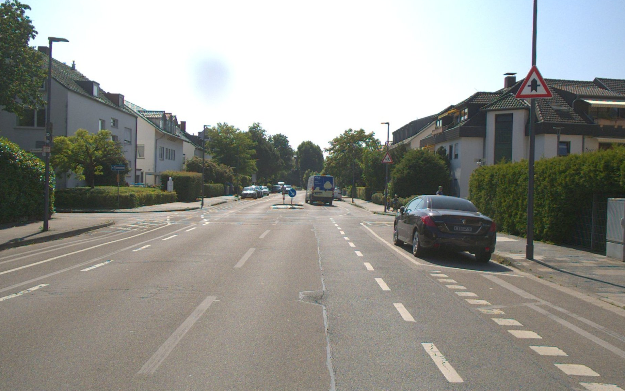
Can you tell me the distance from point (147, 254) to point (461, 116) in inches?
1592

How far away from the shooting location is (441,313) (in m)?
6.68

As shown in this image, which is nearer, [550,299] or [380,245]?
[550,299]

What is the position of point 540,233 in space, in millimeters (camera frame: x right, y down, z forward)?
(7198, 1136, 17354)

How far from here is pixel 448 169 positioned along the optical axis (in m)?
48.0

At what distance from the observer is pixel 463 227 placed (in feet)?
40.3

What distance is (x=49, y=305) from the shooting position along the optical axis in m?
6.80

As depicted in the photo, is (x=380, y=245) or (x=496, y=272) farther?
(x=380, y=245)

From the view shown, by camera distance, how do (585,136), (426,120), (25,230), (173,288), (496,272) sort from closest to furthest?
(173,288)
(496,272)
(25,230)
(585,136)
(426,120)

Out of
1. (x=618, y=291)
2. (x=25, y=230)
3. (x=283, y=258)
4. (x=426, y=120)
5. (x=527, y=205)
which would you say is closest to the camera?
(x=618, y=291)

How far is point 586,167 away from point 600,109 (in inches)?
1453

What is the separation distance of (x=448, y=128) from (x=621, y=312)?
141ft

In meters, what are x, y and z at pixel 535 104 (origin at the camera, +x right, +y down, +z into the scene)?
(17.41, -6.77, 42.91)

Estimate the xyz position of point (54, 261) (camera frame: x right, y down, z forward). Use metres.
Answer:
(-5.13, 1.26, 10.96)

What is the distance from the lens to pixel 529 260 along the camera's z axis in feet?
38.9

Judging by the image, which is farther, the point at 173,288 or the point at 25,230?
the point at 25,230

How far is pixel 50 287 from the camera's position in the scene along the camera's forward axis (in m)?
8.13

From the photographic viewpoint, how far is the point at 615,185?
13.6 meters

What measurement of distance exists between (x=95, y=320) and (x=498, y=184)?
58.3 feet

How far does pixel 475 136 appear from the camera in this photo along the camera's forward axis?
146 ft

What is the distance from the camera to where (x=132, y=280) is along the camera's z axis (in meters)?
8.76

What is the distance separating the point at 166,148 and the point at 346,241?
54.6 m

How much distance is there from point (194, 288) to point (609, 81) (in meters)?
48.8
